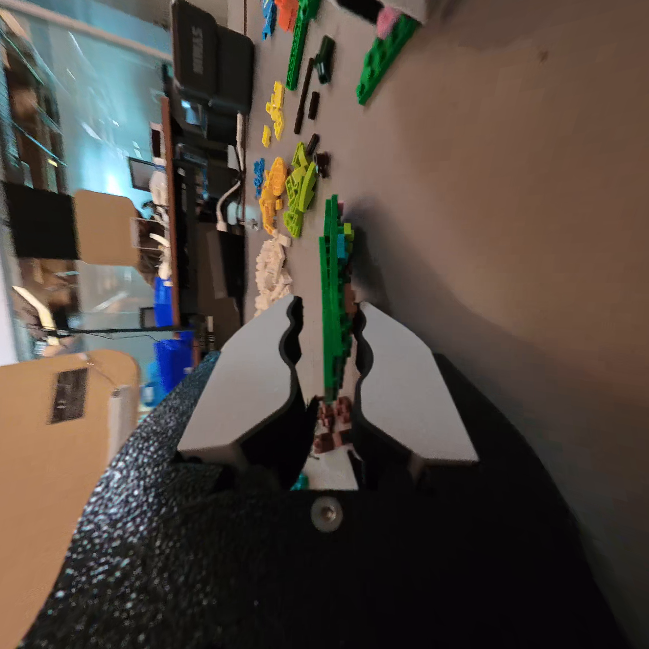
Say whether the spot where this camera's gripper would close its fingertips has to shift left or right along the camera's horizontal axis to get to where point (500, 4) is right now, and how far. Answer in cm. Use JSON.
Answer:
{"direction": "right", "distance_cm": 5.2}

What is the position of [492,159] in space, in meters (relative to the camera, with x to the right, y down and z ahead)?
(0.052, -0.052, 0.085)

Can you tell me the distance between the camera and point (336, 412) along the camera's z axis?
169 millimetres

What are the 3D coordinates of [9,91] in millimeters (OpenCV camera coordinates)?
(-3055, -2259, 2639)

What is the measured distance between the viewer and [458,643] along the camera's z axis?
1.44 inches

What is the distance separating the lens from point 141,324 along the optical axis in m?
2.30

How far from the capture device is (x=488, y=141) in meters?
0.09

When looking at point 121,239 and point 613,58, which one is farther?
point 121,239

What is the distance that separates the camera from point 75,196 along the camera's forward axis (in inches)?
48.31

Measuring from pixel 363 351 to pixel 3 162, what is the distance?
4.39 metres

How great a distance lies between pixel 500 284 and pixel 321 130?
0.548 ft

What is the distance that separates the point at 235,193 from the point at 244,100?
12.4cm

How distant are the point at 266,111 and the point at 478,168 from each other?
0.30 metres

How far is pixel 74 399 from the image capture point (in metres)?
0.36

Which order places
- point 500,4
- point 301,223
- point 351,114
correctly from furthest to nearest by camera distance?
point 301,223, point 351,114, point 500,4

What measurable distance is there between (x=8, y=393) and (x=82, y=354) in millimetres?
90

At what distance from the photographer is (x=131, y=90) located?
9.765ft

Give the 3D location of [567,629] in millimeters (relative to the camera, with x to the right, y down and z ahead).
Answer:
(34, 42, 38)

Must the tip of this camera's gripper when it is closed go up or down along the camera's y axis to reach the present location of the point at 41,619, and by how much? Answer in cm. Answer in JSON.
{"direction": "down", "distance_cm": 5.4}

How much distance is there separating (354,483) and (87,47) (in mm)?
4547

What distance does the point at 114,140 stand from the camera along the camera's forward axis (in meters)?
2.98

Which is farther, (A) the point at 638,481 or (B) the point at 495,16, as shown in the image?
(B) the point at 495,16

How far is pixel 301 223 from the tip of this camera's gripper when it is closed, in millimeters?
108

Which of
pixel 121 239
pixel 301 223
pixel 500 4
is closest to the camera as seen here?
pixel 500 4

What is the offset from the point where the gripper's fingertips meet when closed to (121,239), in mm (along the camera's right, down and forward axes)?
(-1012, -416, 1214)

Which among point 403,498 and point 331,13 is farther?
point 331,13

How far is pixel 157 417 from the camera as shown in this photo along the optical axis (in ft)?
0.23
